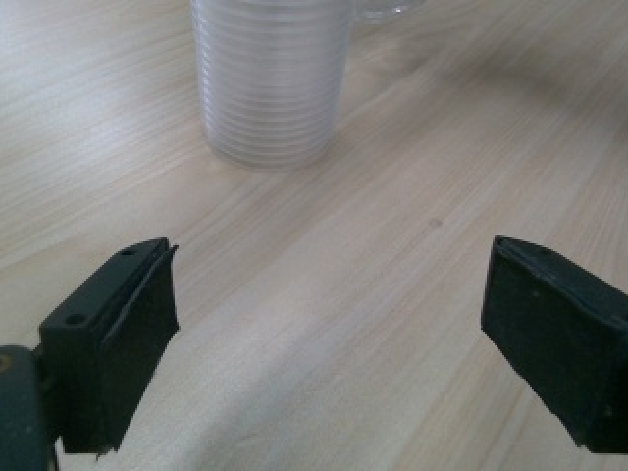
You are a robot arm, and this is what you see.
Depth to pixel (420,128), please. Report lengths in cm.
25.2
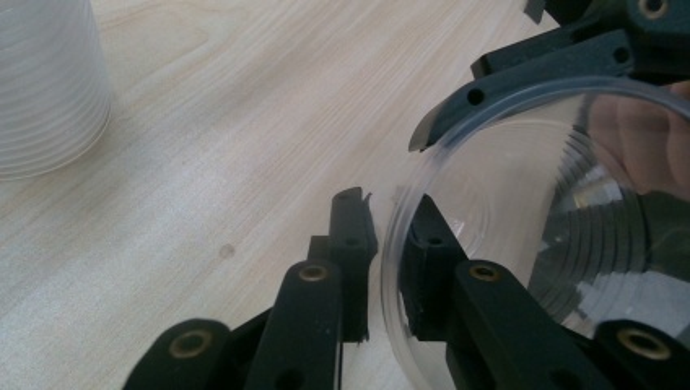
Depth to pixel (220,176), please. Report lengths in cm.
16.0
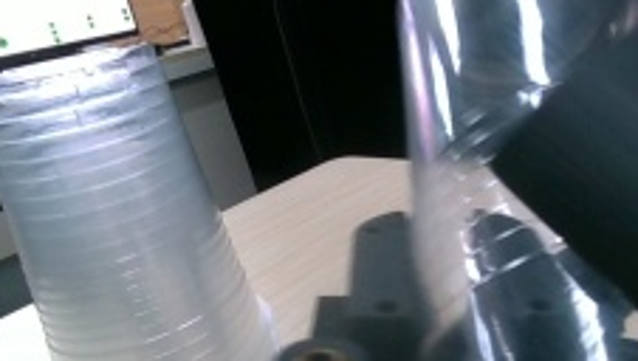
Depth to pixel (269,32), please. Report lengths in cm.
139.7
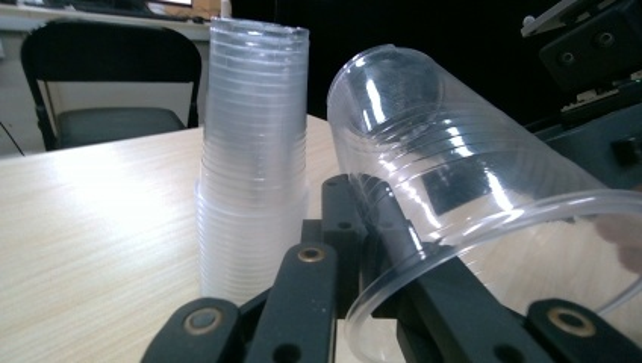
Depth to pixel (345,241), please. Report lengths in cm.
7.9
